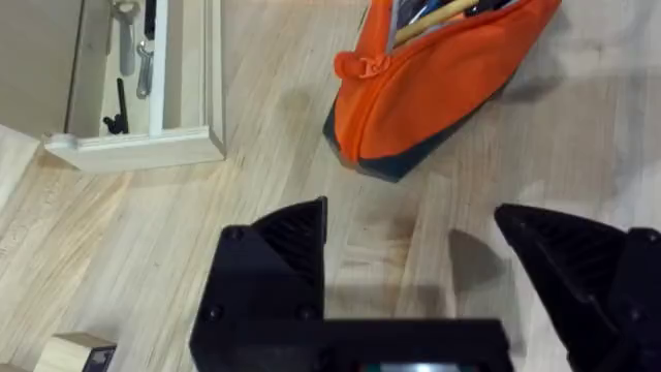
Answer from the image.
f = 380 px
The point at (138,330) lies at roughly 10.6 inches from the camera.
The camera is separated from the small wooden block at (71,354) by 9.3 inches.
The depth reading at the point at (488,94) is 11.1 inches.
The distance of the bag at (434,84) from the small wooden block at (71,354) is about 11.5 inches.
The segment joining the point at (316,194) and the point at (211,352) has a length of 7.7 inches.
